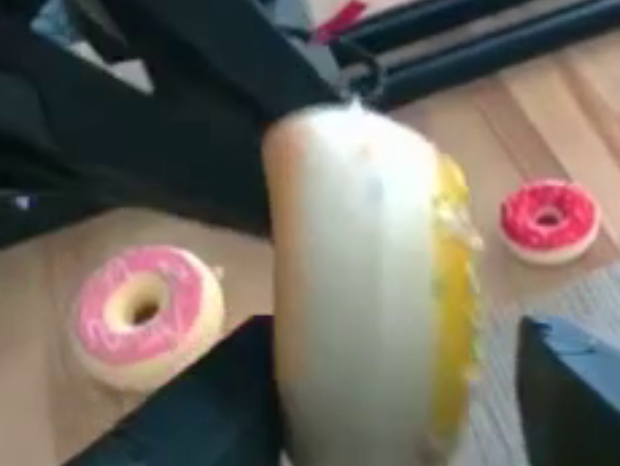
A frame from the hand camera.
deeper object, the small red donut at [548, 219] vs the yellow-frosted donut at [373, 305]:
the small red donut
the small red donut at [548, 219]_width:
5.2 cm
